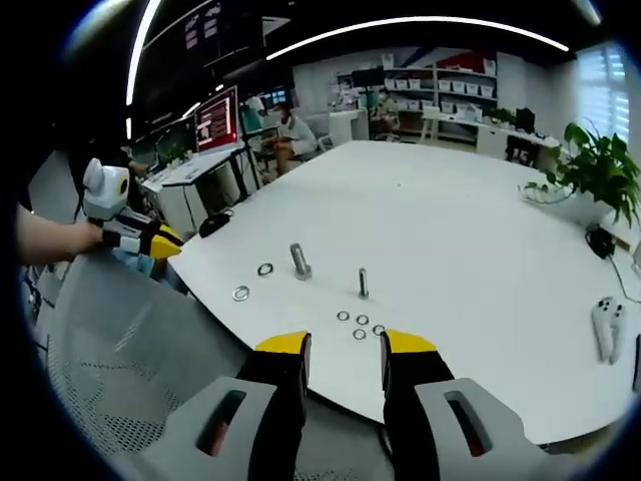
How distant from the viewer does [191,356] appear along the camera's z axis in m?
0.250

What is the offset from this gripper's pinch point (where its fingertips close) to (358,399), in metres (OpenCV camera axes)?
(0.015, 0.135, 0.072)

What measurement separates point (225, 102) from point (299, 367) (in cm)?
90.5

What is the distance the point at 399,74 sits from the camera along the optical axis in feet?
13.729

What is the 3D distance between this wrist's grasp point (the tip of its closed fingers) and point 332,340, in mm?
170

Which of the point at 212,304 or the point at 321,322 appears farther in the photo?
the point at 212,304

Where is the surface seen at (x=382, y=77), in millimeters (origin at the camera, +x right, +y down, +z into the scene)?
(877, -3111, 3129)

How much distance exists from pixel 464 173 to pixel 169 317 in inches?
37.95

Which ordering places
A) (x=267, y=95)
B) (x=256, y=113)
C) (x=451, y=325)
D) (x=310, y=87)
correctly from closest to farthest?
(x=451, y=325)
(x=256, y=113)
(x=267, y=95)
(x=310, y=87)

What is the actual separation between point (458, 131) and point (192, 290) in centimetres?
538.8

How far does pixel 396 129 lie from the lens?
177.18 inches

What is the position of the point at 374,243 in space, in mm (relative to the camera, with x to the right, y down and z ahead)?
(77, 7, 429)

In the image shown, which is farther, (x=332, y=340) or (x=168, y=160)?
(x=168, y=160)

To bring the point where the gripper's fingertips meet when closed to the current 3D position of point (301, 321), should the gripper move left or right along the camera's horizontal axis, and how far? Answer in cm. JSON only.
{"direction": "left", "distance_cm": 6.4}

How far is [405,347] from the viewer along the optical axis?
85mm

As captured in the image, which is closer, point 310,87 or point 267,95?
point 267,95

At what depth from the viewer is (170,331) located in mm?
258

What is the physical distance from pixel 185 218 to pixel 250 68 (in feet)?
13.425

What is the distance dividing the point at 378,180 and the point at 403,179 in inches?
3.36

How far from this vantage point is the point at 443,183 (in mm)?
615

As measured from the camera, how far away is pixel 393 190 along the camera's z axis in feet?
1.994

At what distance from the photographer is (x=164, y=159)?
2674mm

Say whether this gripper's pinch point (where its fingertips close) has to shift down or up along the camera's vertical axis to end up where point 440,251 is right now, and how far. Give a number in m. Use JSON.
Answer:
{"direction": "up", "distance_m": 0.033}

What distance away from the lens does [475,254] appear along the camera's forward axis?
0.358 meters

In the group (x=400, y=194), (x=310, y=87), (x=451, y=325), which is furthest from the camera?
(x=310, y=87)

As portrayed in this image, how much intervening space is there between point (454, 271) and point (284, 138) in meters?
2.770

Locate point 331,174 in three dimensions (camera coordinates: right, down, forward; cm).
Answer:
(-2.0, -24.7, 78.2)
